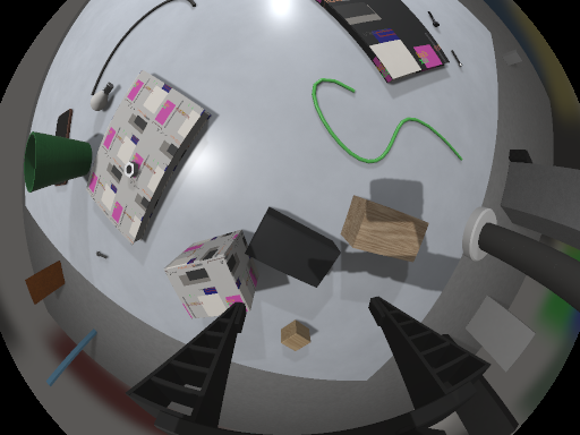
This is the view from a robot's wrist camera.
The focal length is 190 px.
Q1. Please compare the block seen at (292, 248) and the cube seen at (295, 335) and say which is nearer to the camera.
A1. block

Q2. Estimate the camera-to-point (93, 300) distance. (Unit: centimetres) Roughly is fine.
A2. 126

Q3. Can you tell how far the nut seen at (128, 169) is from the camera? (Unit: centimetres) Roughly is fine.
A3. 16

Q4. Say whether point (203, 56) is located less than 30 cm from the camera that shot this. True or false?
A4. true

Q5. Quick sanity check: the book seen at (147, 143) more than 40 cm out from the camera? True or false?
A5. false

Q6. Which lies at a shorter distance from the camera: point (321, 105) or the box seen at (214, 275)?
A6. box seen at (214, 275)

